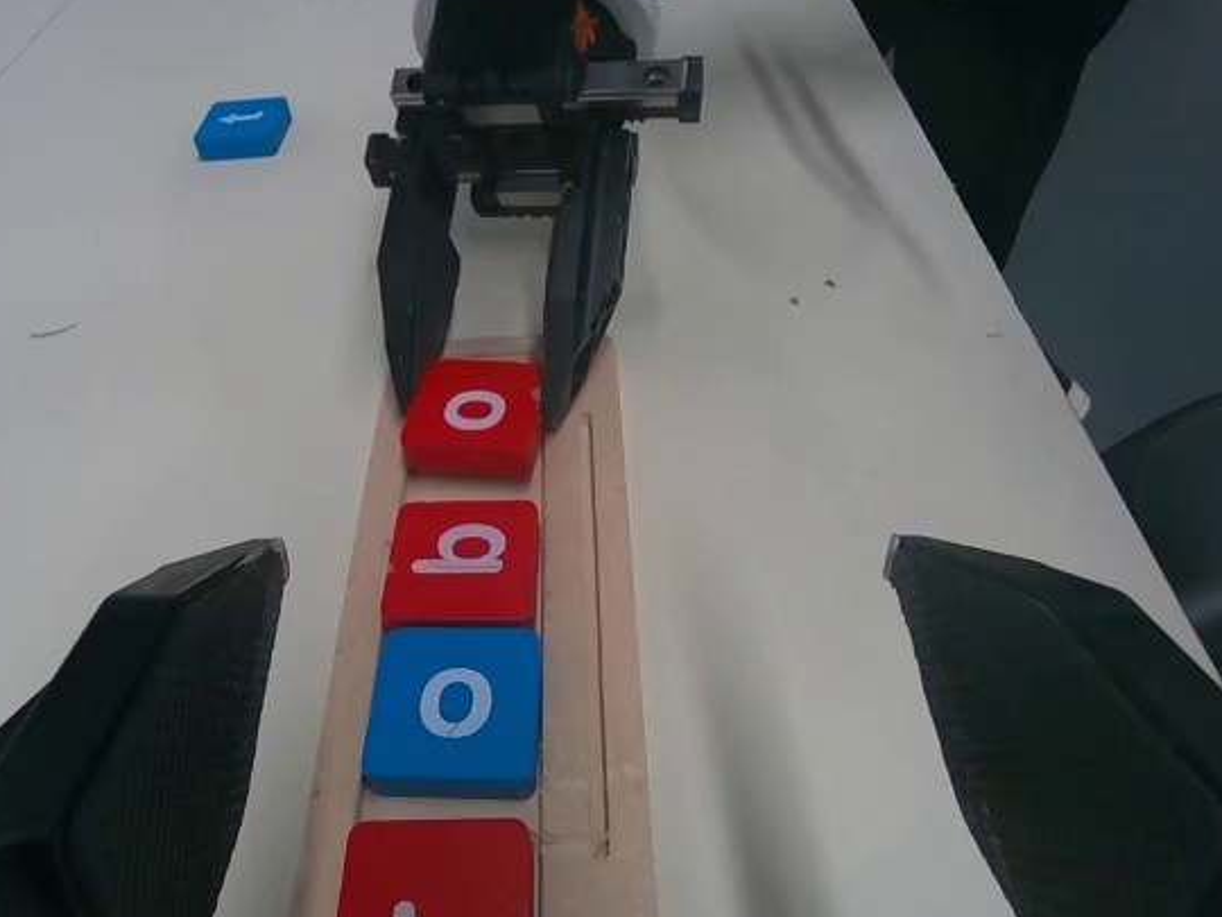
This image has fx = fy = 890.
I need the image direction: is the blue block @ 453,730 up or down from the red block @ 437,895 in this shot?
Answer:
Up
Does the blue block @ 453,730 measure less than 1 centimeter in width? Return a boolean.
Answer:
False
